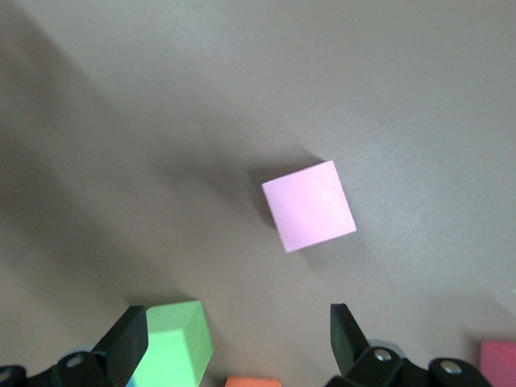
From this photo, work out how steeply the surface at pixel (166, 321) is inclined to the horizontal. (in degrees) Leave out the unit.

89

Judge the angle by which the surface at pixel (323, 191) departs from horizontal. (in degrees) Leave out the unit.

3

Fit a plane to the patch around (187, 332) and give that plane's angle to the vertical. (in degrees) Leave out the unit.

1

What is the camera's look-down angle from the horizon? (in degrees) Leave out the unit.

81

